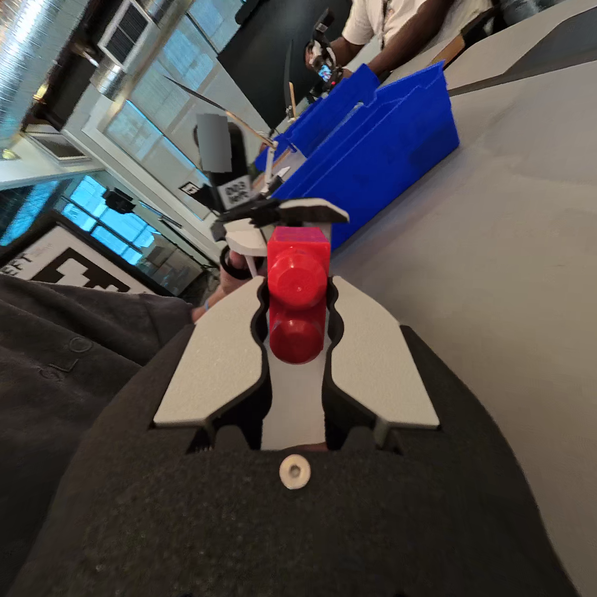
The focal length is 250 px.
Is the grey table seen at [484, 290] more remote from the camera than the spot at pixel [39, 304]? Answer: No.
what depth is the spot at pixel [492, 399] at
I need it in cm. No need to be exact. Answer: 15
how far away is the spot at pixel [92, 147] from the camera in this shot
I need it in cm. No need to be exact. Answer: 395
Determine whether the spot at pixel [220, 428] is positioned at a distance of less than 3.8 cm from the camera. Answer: No.
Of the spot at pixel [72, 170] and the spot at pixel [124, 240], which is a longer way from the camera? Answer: spot at pixel [124, 240]
